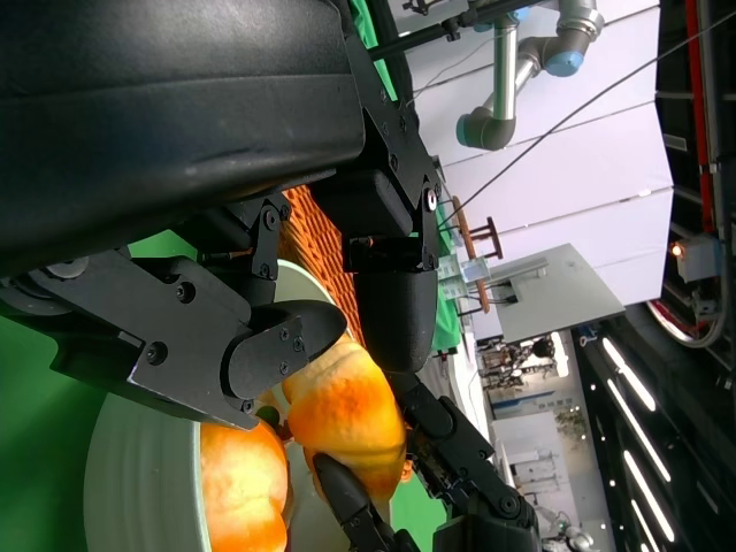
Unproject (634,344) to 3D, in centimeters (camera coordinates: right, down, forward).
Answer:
(292.6, 76.9, 506.3)

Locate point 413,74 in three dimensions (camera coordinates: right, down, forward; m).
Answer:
(0.146, -0.791, 1.753)

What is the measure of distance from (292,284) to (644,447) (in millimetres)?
6088

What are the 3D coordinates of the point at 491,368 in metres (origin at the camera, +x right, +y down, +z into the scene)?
(1.280, 1.019, 4.991)

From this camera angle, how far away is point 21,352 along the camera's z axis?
18.9cm

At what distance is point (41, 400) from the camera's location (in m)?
0.192

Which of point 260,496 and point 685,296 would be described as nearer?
point 260,496

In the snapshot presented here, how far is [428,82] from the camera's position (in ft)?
5.777

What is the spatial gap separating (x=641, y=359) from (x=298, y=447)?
5.740 meters

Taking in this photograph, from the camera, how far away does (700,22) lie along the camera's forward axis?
285.0 cm

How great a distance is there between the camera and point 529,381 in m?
5.051

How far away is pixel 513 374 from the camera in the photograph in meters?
5.018

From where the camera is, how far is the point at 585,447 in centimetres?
520.8

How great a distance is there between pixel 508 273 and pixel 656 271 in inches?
42.61

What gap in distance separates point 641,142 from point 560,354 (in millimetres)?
3475

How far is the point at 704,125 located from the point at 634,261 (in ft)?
6.411

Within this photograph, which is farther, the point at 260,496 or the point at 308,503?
the point at 308,503

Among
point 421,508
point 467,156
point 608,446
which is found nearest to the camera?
point 421,508

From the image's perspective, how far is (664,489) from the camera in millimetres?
5177

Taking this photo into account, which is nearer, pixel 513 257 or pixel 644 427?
pixel 513 257

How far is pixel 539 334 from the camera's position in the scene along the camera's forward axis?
1360 millimetres

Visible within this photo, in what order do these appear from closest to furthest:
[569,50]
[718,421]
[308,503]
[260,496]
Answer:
[260,496]
[308,503]
[569,50]
[718,421]
